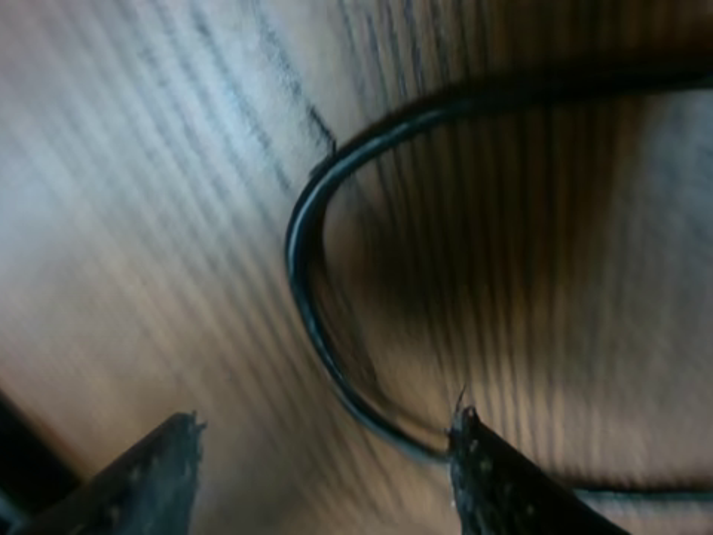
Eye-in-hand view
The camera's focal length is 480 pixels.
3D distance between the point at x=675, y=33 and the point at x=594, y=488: 3.9 inches
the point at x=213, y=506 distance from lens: 7.9 inches
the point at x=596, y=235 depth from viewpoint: 3.1 inches
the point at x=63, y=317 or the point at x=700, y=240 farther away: the point at x=63, y=317
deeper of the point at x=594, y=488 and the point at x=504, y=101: the point at x=594, y=488
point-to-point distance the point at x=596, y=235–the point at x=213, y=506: 7.5 inches
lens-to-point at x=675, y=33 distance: 2.4 inches
